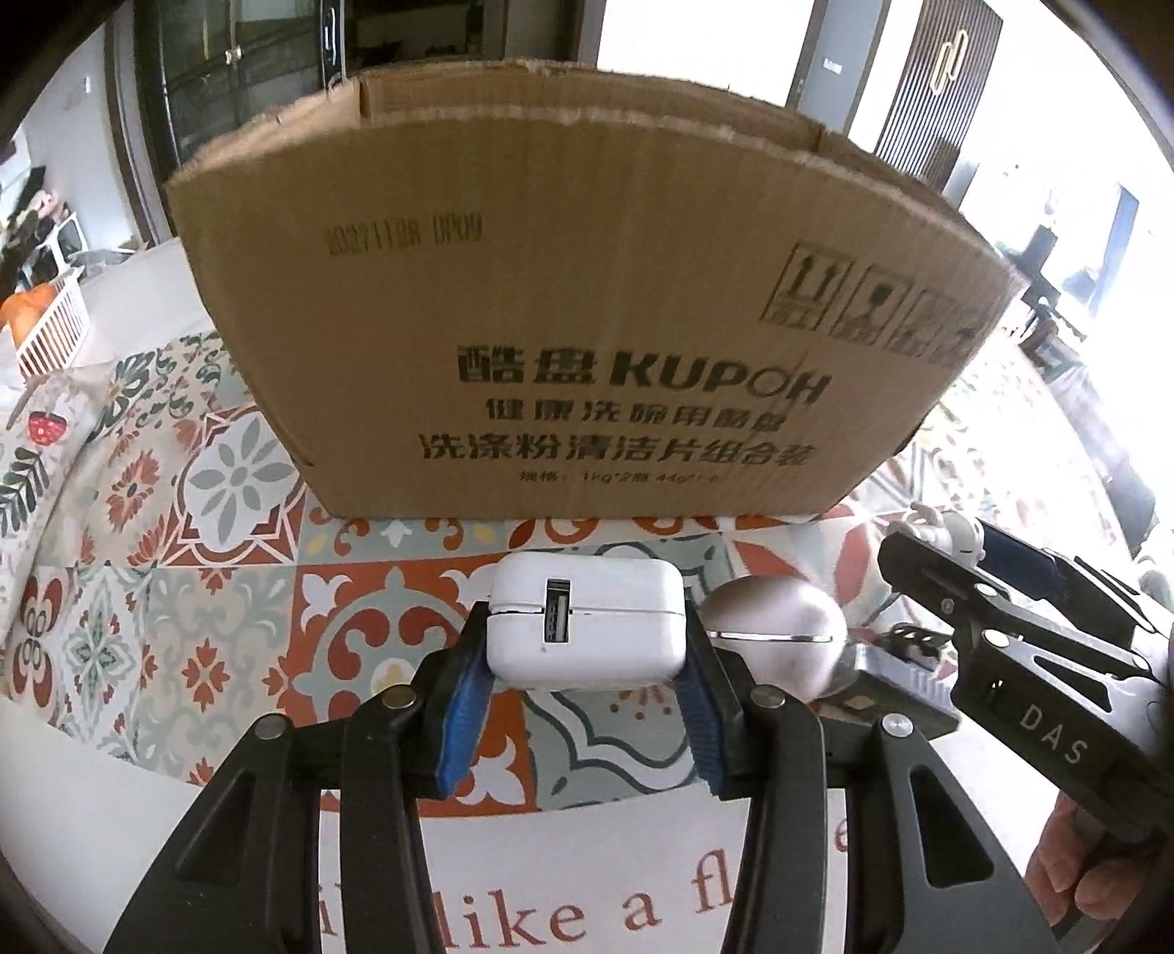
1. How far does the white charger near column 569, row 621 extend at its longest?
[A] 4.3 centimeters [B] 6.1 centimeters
A
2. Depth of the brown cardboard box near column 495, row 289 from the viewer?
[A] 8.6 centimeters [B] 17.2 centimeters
A
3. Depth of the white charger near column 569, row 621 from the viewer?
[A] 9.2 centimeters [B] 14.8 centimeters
A
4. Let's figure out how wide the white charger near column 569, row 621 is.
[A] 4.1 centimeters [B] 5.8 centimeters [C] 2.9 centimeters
C
